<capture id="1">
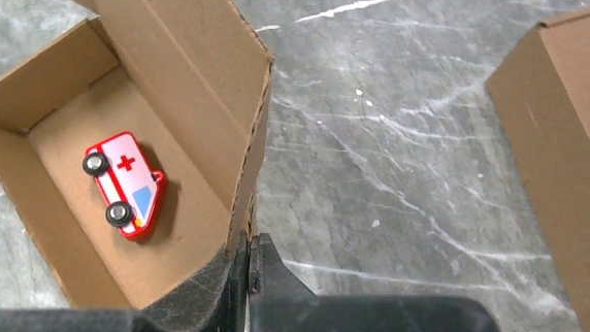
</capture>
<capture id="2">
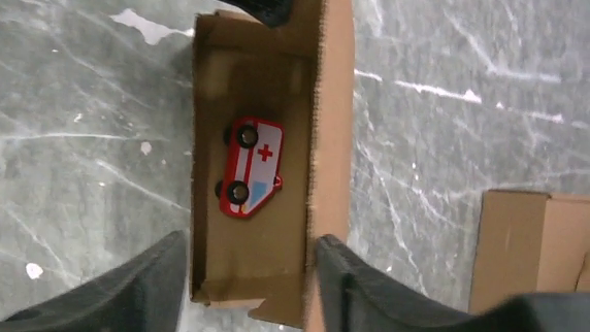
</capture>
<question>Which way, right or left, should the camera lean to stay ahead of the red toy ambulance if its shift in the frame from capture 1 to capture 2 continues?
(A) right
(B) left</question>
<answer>A</answer>
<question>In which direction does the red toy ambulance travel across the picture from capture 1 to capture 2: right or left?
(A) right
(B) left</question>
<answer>A</answer>
